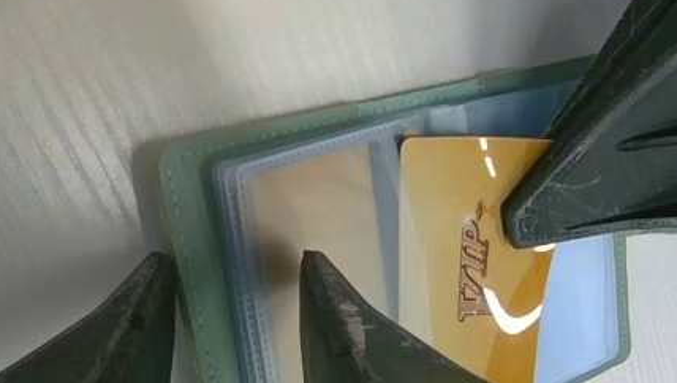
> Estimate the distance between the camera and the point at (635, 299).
About 26 centimeters
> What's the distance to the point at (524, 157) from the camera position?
About 19 centimeters
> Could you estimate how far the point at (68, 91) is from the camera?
About 13 centimeters
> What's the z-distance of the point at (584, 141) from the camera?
About 18 centimeters
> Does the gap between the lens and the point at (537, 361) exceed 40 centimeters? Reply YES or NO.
NO
